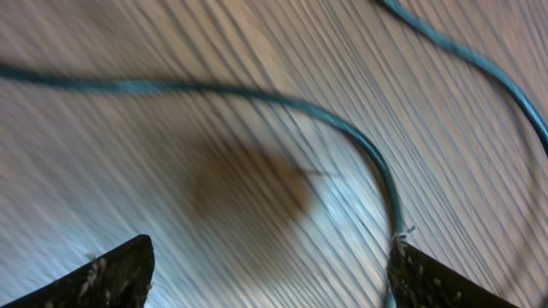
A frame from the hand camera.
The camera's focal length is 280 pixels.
distant one of the surface at (20, 91), the surface at (442, 293) ... surface at (20, 91)
viewer distance to the surface at (273, 254) (inches) ... 5
measured depth of the surface at (134, 132) (inches) ... 5
